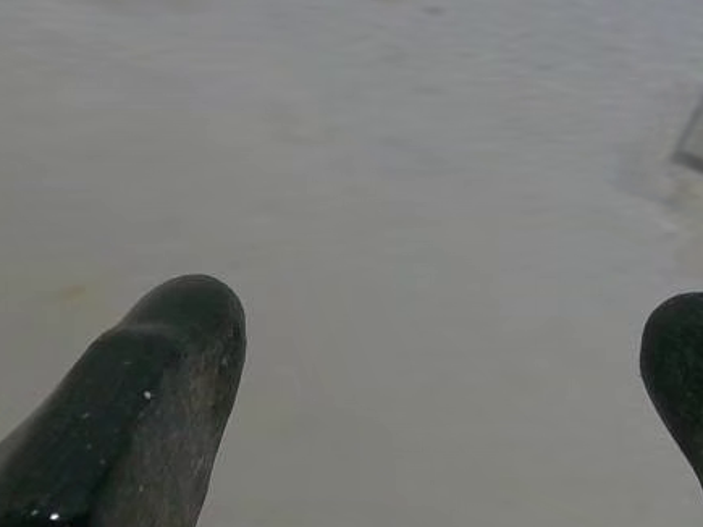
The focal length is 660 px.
Which has the lower depth value, point (631, 97) or point (443, 372)? -> Point (631, 97) is in front.
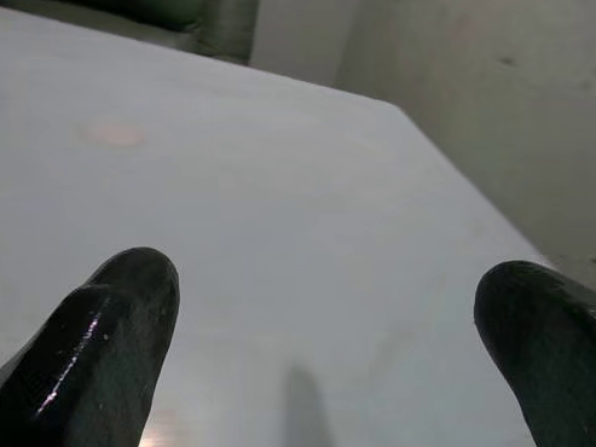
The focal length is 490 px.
Which has the lower depth value, point (277, 369) or point (317, 286)? -> Point (277, 369) is in front.
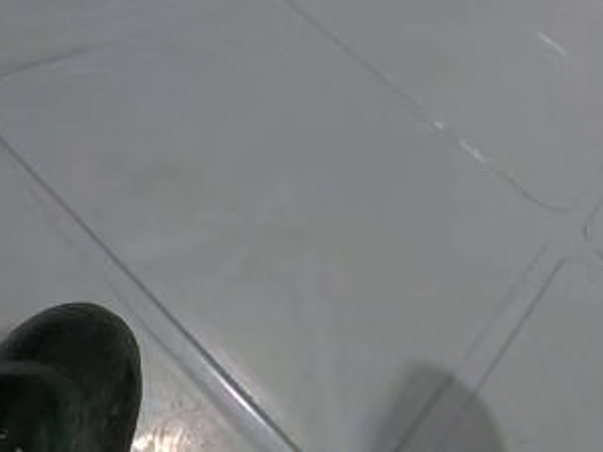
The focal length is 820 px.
Which has the lower depth value, point (499, 340) or point (465, 101)? -> Point (499, 340) is in front.
